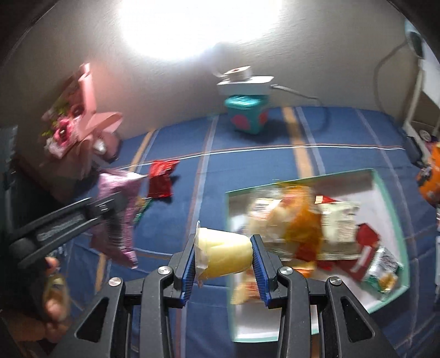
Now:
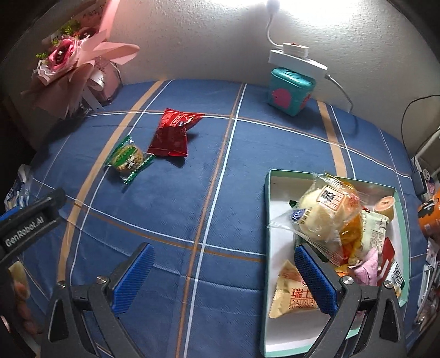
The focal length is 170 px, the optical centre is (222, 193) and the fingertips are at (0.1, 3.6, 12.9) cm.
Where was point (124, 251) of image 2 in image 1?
[144, 270]
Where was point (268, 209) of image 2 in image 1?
[227, 225]
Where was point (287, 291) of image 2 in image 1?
[245, 283]
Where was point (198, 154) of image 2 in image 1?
[181, 191]
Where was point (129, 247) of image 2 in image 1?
[147, 267]
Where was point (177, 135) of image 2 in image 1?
[163, 180]
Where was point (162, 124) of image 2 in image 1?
[151, 175]
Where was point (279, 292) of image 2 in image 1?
[239, 285]
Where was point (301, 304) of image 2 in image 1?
[255, 295]
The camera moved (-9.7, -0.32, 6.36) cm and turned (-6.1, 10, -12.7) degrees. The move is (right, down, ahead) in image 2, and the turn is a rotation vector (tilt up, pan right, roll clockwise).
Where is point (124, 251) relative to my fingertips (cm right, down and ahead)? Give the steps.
In image 1: (144, 270)
Lens distortion: too large to triangulate
Depth by eye ≈ 19.1 cm
Right of the camera ≈ -13.3 cm
Down from the camera ≈ 7.7 cm
Offset = (right, down, depth) - fingertips = (-13.3, 7.7, 19.1) - (0.1, 3.6, 12.9) = (-13.4, 4.1, 6.2) cm
Is that point where the fingertips would close? no
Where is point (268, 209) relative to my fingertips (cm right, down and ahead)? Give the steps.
In image 1: (227, 225)
Lens distortion: small
With the camera's turn undone = (227, 225) rotated by (6.1, -10, 12.7) degrees = (192, 204)
Disparity in x = 192 - 268 = -76 px
Pixels from centre = 192 - 222 = -30 px
Depth = (focal length * move right - pixels from centre * move ahead) / disparity = (170 * (-9.7) - (-30) * 6.36) / (-76) = (-1649 - (-190.8)) / (-76) = -1458.2 / (-76) = 19.2 cm
Right of the camera = (x - centre x) * depth / focal length = (268 - 222) * 19.2 / 170 = 5.2 cm
Down from the camera = (y - centre y) * depth / focal length = (209 - 193) * 19.2 / 170 = 1.8 cm
Offset = (right, down, depth) - fingertips = (5.2, 1.8, 19.2) - (0.1, 3.6, 12.9) = (5.1, -1.8, 6.3) cm
Is that point where the fingertips would close? no
